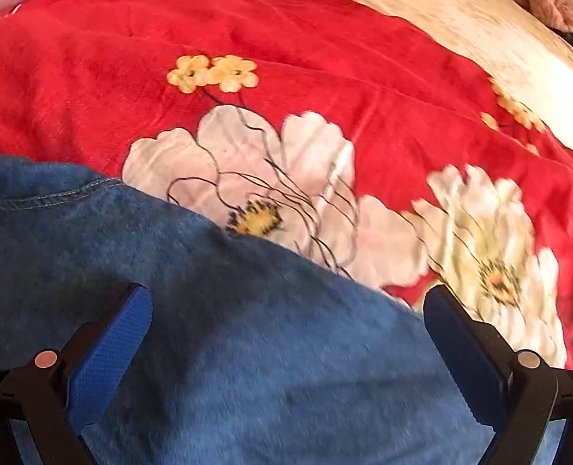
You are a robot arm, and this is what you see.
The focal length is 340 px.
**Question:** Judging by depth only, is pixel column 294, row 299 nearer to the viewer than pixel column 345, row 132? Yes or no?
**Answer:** Yes.

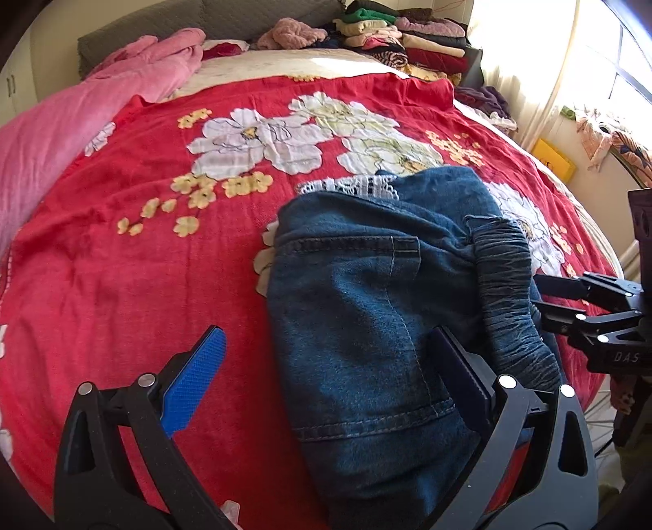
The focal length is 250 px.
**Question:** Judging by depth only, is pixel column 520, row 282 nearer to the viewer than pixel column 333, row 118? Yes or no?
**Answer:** Yes.

